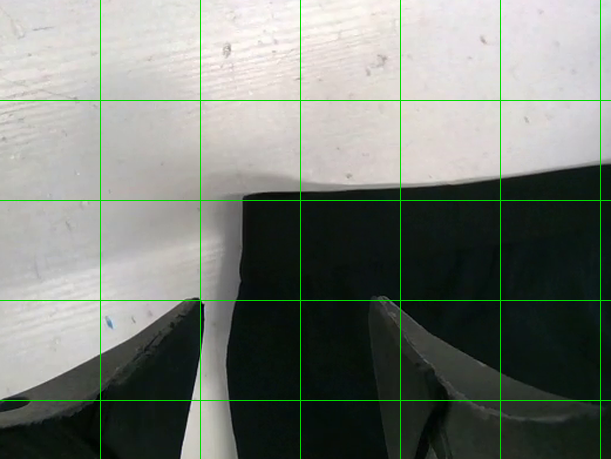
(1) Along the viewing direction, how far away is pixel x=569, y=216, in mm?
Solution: It's roughly 279 mm from the lens.
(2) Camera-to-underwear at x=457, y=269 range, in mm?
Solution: The underwear at x=457, y=269 sits about 261 mm away.
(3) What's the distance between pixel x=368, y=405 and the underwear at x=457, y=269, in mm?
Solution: I get 91 mm.
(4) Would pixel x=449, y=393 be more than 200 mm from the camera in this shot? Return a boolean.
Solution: false
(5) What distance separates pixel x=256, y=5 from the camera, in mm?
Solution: Looks like 196 mm.
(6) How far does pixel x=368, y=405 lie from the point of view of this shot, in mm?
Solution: Around 253 mm.
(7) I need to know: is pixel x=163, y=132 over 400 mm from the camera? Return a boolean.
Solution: false
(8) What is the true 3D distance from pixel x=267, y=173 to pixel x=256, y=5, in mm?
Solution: It's about 73 mm.
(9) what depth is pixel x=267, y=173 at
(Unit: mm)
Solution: That's 218 mm.
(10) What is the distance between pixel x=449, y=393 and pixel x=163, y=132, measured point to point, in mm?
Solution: I'd say 167 mm.
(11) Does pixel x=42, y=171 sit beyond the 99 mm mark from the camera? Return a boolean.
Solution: true
